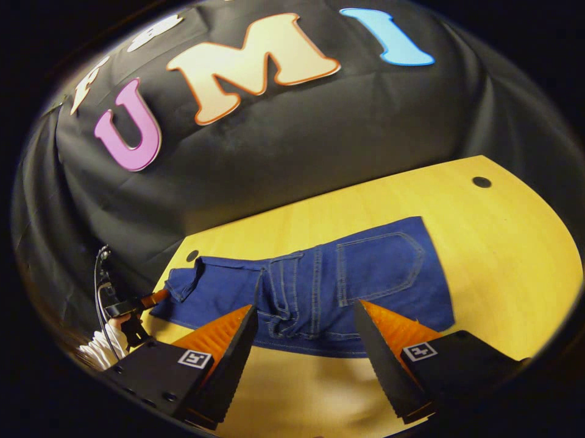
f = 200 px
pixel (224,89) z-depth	35.8 cm
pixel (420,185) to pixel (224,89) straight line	56.4 cm
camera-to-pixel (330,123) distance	41.9 cm
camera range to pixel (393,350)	6.8 cm
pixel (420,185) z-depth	41.9 cm
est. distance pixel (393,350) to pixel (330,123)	49.1 cm
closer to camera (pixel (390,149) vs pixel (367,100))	pixel (367,100)
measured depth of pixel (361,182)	52.7 cm
